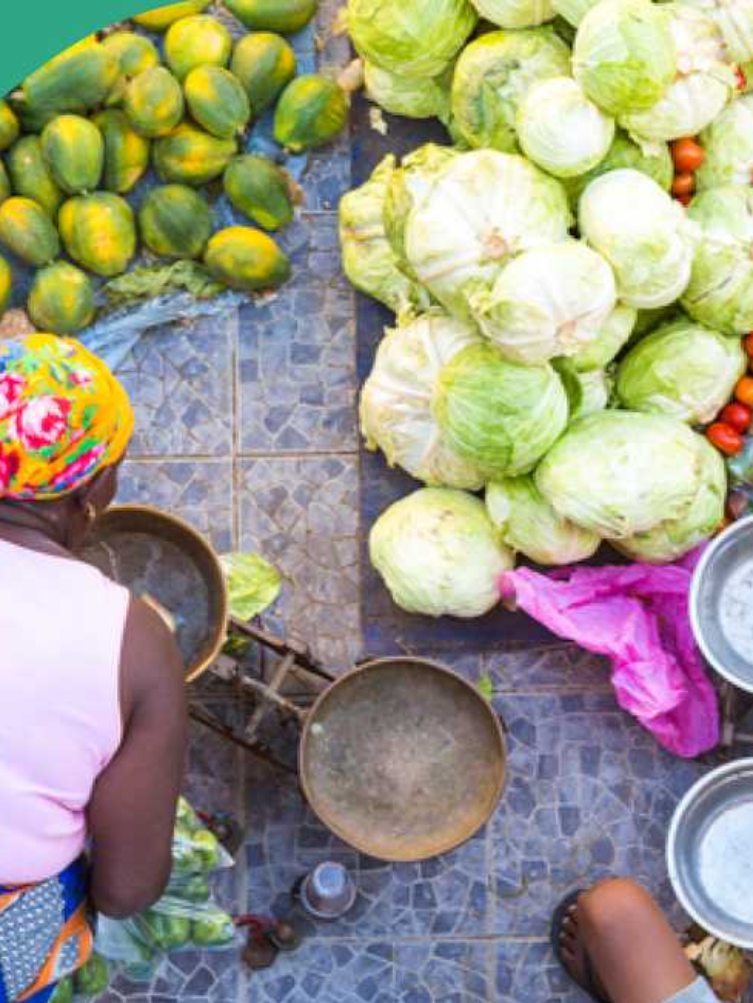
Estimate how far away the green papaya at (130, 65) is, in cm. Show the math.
Edge pixels: (122, 30), (122, 97)
Actual size ≈ 15.0 cm
Size in pixels = 97 − 30 = 67 px
Focal length ≈ 1610 px
Depth = focal length × actual size ÷ size in pixels = 1610 × 15.0 ÷ 67 = 360.4 cm
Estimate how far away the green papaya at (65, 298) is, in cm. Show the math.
Edge pixels: (60, 261), (60, 334)
Actual size ≈ 16.3 cm
Size in pixels = 334 − 261 = 73 px
Depth = focal length × actual size ÷ size in pixels = 1610 × 16.3 ÷ 73 = 359.5 cm
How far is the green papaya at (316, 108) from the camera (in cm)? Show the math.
Edge pixels: (303, 74), (303, 153)
Actual size ≈ 18.0 cm
Size in pixels = 153 − 74 = 79 px
Depth = focal length × actual size ÷ size in pixels = 1610 × 18.0 ÷ 79 = 366.8 cm
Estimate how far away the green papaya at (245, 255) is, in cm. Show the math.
Edge pixels: (201, 261), (290, 261)
Actual size ≈ 20.3 cm
Size in pixels = 290 − 201 = 89 px
Depth = focal length × actual size ÷ size in pixels = 1610 × 20.3 ÷ 89 = 367.2 cm
